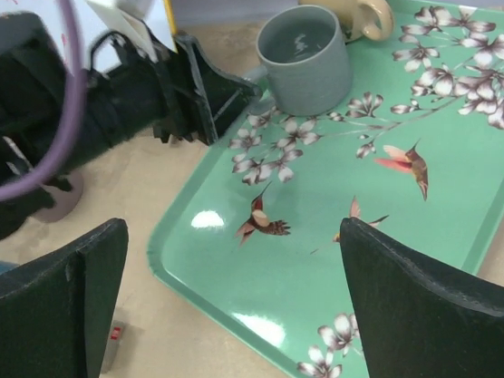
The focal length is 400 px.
Query: Which way do you shift the gripper sideways to widen the gap between it and the green tray near x=458, y=83?
Result: left
Query: Does forward motion of 100 mm put the gripper's fingertips on the far side of the point level with the green tray near x=458, y=83? Yes or no?
Result: no
